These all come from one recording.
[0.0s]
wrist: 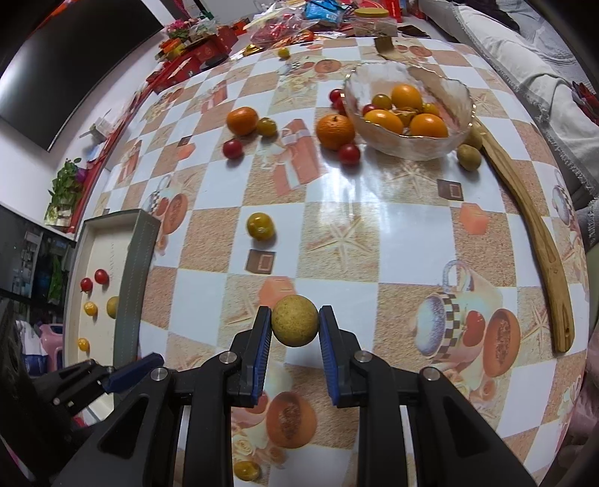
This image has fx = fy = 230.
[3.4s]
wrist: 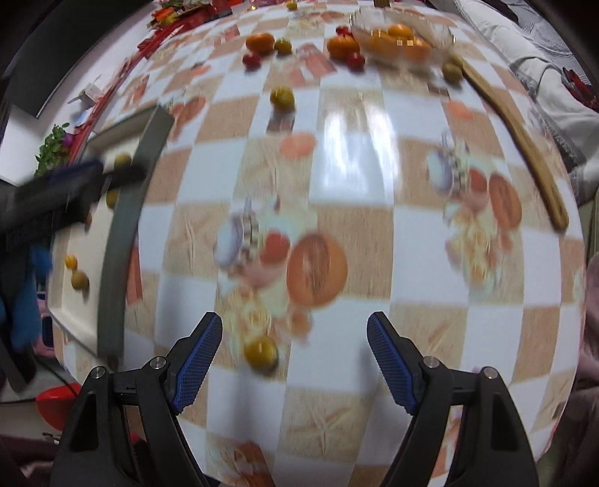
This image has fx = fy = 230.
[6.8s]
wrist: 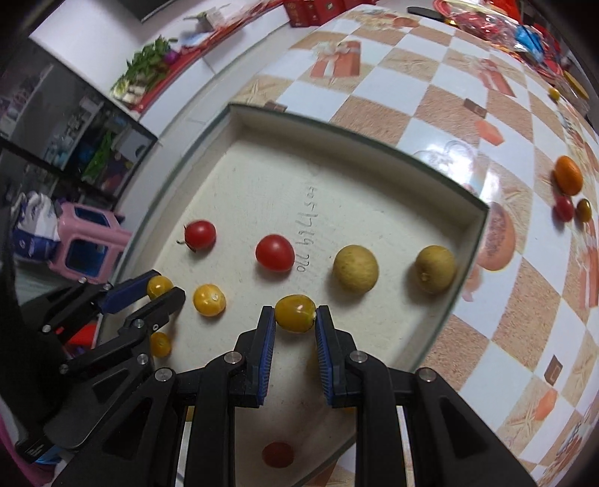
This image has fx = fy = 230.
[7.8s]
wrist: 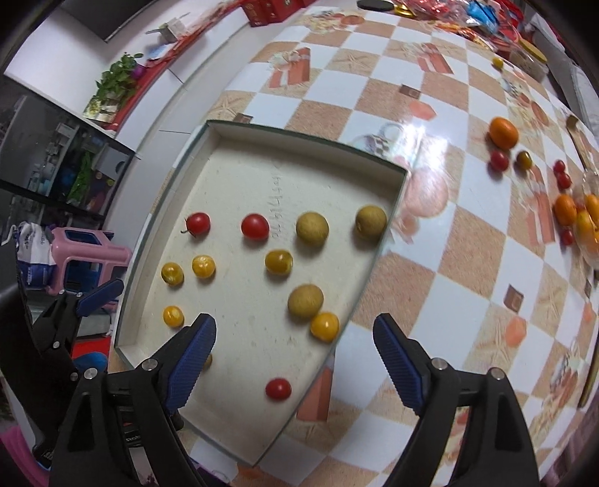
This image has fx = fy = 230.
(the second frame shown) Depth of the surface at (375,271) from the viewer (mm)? 147
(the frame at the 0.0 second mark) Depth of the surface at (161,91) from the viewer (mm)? 1379
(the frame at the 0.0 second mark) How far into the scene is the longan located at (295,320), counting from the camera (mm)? 111
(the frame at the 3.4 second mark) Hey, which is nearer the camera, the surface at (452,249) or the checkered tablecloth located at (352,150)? surface at (452,249)
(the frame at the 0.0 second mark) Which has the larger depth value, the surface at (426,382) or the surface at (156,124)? surface at (156,124)
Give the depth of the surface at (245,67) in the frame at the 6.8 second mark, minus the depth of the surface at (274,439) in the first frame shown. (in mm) 979
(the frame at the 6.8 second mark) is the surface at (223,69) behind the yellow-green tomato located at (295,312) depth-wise Yes.
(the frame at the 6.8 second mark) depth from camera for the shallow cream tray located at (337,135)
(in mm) 132
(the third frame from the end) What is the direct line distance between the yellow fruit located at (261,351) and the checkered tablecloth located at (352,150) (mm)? 163
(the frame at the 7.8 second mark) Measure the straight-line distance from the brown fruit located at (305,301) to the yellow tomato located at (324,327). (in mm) 25
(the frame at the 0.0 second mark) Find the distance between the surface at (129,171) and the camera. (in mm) 328
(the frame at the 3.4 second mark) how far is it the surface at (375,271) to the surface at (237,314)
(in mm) 103
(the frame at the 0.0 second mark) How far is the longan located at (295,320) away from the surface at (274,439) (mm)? 122
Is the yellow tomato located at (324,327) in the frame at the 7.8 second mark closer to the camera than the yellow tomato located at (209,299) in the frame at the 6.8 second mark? No.
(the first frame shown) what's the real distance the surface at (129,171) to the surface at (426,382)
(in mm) 486
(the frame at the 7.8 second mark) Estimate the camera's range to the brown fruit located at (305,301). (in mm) 163
